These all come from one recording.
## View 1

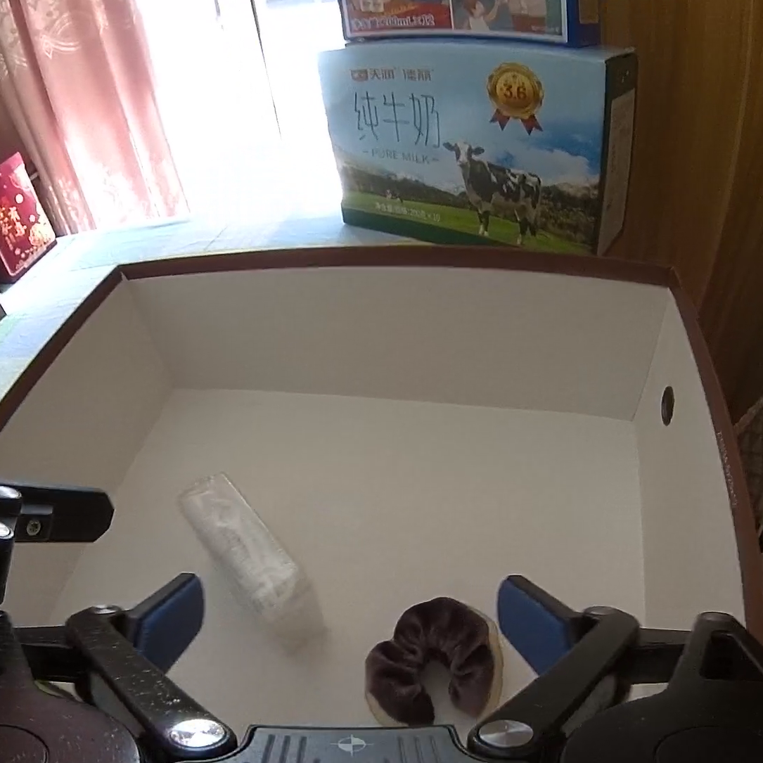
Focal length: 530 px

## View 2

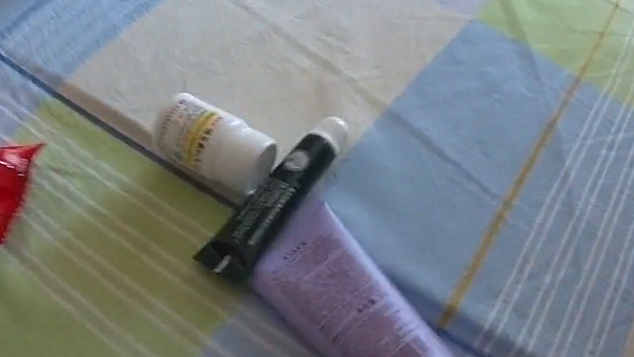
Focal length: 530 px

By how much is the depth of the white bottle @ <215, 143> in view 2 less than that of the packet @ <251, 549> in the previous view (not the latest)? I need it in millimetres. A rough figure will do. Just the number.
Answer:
43
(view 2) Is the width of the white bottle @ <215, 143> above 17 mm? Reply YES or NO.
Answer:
YES
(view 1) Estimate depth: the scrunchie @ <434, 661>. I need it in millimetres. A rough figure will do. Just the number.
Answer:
216
